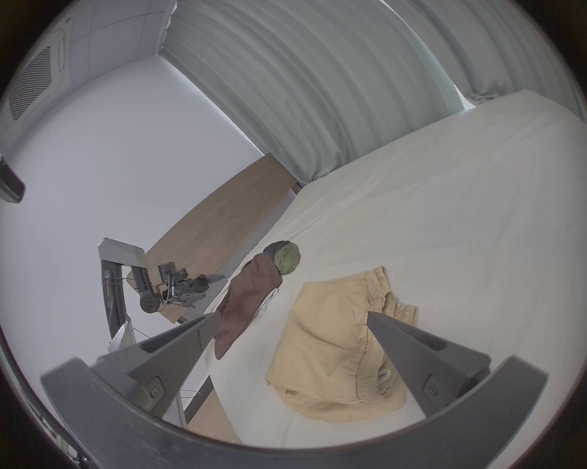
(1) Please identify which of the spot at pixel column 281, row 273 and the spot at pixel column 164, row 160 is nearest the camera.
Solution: the spot at pixel column 281, row 273
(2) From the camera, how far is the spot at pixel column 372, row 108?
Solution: 779mm
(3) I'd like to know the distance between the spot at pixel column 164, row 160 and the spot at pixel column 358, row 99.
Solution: 1404mm
